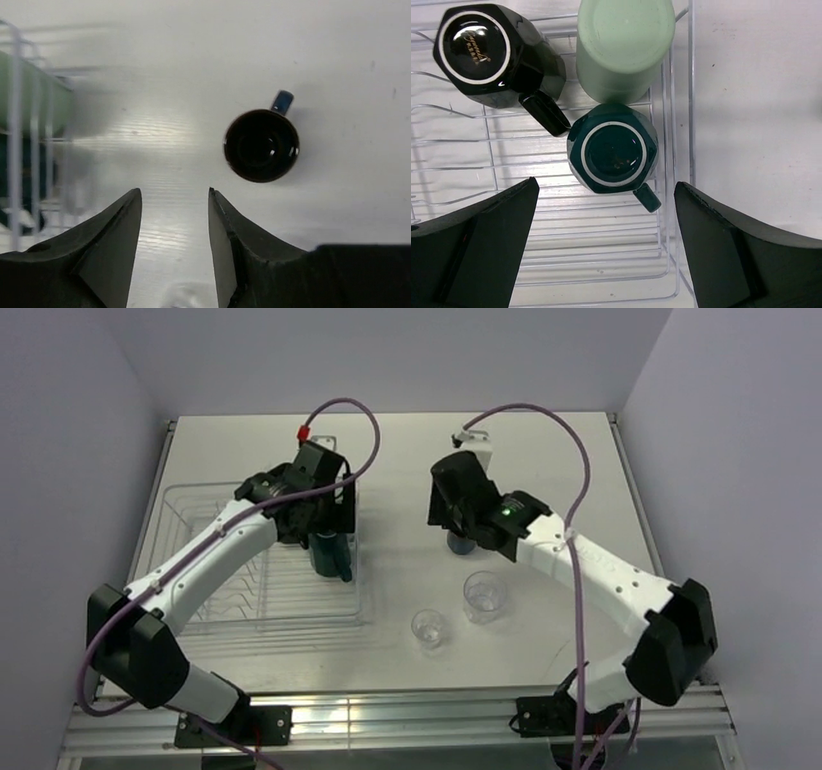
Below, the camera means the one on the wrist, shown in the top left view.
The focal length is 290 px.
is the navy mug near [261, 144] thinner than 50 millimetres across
No
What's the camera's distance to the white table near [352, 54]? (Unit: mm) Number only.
307
